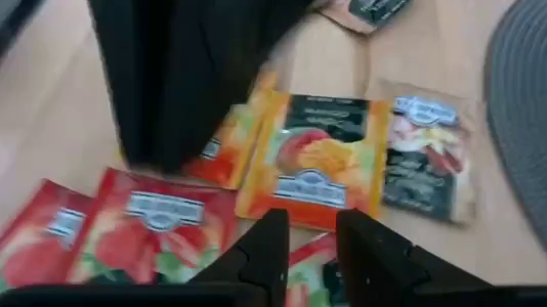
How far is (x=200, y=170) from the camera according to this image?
6.43 inches

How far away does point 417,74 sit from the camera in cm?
19.9

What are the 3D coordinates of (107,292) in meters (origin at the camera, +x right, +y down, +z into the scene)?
(-0.018, 0.015, 0.035)

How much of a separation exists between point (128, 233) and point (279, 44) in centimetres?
9.9

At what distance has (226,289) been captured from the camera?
0.116 feet

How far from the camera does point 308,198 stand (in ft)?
0.506

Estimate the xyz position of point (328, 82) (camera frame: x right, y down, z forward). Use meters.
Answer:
(0.032, -0.042, 0.196)

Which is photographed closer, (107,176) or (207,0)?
(207,0)

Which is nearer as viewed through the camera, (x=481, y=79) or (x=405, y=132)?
(x=405, y=132)

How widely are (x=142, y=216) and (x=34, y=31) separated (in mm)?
167

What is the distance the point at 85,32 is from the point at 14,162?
98mm

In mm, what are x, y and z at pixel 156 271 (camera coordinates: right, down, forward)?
(-47, 47, 132)

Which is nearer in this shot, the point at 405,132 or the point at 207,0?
the point at 207,0

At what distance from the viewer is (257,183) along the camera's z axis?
15.9 cm

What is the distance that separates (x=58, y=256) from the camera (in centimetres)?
13.0

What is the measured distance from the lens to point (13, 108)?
18.9cm

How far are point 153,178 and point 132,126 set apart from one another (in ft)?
0.262

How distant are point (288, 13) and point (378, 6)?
0.514 feet

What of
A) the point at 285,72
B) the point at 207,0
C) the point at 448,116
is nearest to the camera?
the point at 207,0

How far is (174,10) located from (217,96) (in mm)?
21

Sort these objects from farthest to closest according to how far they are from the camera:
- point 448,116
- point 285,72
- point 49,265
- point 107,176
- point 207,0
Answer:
1. point 285,72
2. point 448,116
3. point 107,176
4. point 49,265
5. point 207,0

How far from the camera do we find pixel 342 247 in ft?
0.316

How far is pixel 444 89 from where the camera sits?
0.192 metres
